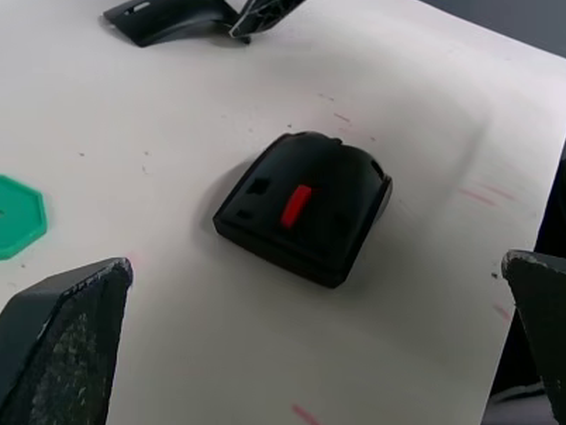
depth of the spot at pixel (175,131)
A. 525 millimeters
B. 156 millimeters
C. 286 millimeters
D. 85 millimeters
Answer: C.
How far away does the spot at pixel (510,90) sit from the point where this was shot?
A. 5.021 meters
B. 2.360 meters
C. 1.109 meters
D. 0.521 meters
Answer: D.
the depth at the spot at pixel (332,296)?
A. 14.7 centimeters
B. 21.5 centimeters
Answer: B.
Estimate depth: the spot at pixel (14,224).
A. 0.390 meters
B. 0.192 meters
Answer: B.
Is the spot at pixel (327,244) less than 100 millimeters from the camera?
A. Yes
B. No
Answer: B.
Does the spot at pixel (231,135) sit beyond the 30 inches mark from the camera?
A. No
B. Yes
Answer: A.
